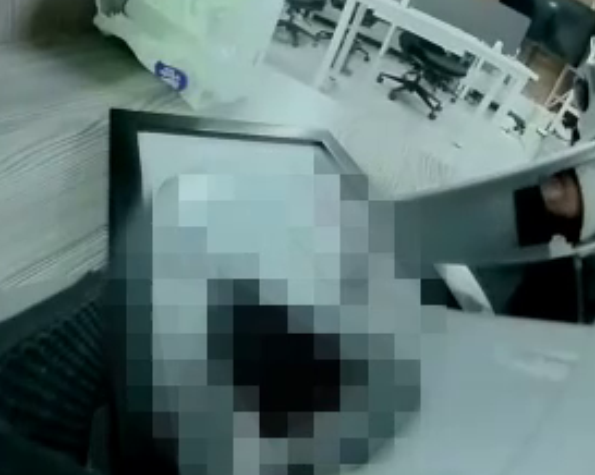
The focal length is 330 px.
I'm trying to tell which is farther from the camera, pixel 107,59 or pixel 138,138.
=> pixel 107,59
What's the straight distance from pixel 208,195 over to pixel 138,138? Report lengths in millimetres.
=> 43 millimeters
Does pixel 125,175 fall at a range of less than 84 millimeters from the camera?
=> nope
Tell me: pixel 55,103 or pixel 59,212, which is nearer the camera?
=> pixel 59,212
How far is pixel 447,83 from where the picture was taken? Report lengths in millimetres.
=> 3199 millimeters
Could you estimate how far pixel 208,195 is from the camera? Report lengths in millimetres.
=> 139 millimeters
